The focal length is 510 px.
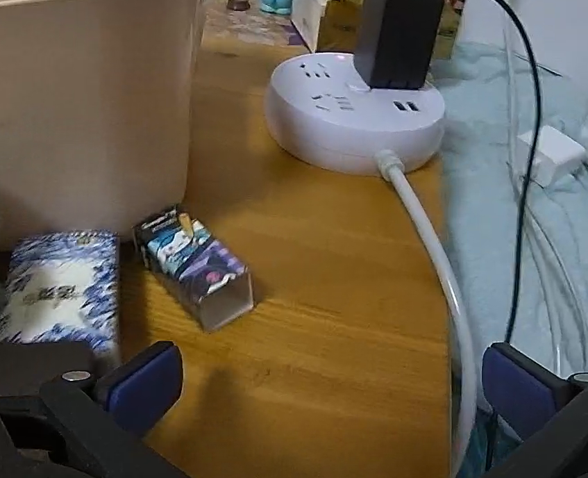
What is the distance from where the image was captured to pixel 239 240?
0.243 metres

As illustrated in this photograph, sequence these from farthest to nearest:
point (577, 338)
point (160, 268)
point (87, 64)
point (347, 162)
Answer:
point (577, 338) > point (347, 162) > point (160, 268) > point (87, 64)

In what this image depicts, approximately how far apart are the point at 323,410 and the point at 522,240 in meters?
0.260

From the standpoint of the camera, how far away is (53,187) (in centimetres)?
18.9

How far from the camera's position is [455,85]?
0.496 metres

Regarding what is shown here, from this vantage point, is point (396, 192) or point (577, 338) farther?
point (577, 338)

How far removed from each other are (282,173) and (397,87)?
97 mm

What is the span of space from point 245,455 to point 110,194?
0.112m

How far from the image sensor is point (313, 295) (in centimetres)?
22.3

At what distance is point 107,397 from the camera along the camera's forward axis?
0.322ft

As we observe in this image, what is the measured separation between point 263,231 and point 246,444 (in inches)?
4.34

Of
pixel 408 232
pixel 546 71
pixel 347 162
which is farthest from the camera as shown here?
pixel 546 71

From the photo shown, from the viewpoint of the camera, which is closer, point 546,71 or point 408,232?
point 408,232

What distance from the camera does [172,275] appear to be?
0.642ft

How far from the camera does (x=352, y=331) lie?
8.26 inches

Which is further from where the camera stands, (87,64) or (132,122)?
(132,122)

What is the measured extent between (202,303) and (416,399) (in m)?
0.088

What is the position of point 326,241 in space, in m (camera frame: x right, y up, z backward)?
(0.016, -0.001, -0.249)

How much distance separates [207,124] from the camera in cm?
32.0

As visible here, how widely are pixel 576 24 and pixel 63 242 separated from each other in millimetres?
609

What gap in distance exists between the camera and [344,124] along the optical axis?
278mm

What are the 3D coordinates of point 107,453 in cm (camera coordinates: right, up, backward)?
(-2.8, -3.2, -6.9)

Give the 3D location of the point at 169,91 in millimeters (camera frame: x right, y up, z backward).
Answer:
(-47, 55, -185)
